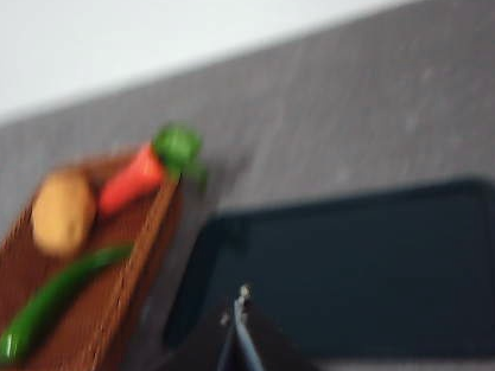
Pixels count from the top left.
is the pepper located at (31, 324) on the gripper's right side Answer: no
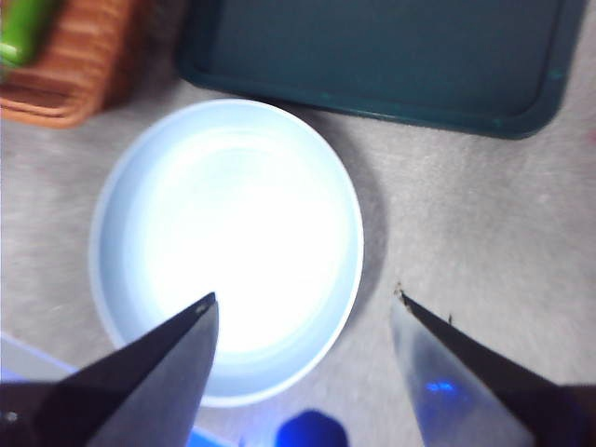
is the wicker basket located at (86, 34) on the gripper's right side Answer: no
